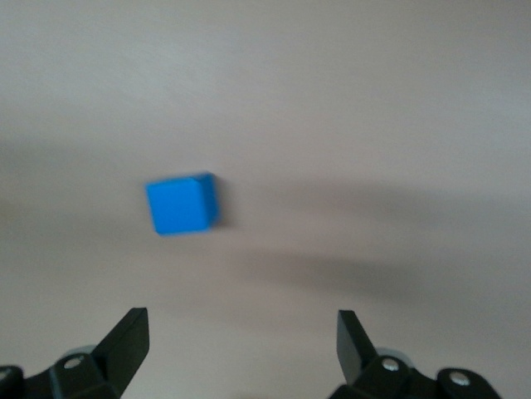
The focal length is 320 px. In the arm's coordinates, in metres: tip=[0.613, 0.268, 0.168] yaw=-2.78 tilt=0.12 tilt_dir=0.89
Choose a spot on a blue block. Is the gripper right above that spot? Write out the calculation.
Blue block: pixel (183, 204)
Spot straight below the gripper: (272, 229)
Gap right in the picture ≈ -0.077 m
Gap up in the picture ≈ 0.033 m
Picture right, in the arm's axes = (cos(yaw), sin(yaw)) = (cos(-2.78), sin(-2.78)) = (-0.935, -0.354)
Picture up, in the arm's axes = (-sin(yaw), cos(yaw)) = (0.354, -0.935)
Move = gap right · picture right + gap up · picture up = -0.077 · (-0.935, -0.354) + 0.033 · (0.354, -0.935) = (0.084, -0.004) m
Target = tip + move = (0.613, 0.268) + (0.084, -0.004) = (0.697, 0.264) m
Distance to move = √(0.084² + (-0.004)²) = 0.084 m
Lined up (within 0.02 m)? 0.084 ≥ 0.02, so no
